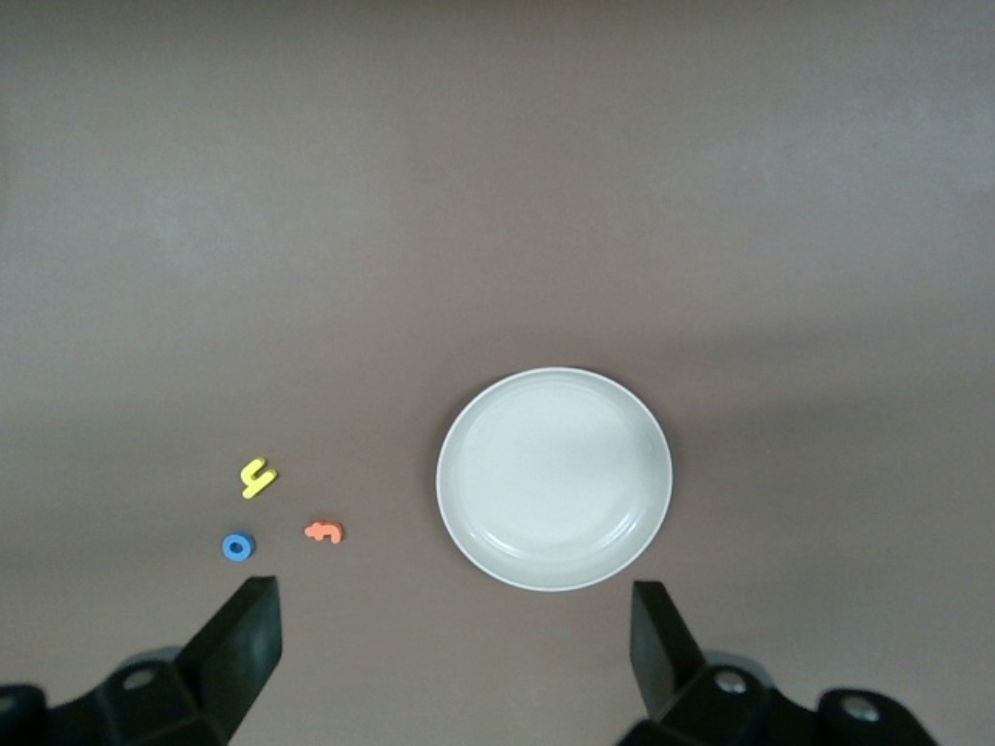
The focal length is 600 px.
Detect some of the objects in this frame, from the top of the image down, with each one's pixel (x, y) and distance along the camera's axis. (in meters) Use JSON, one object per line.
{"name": "white plate", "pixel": [551, 479], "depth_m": 0.526}
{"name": "orange toy letter", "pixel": [319, 530], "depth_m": 0.529}
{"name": "blue ring", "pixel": [238, 546], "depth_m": 0.537}

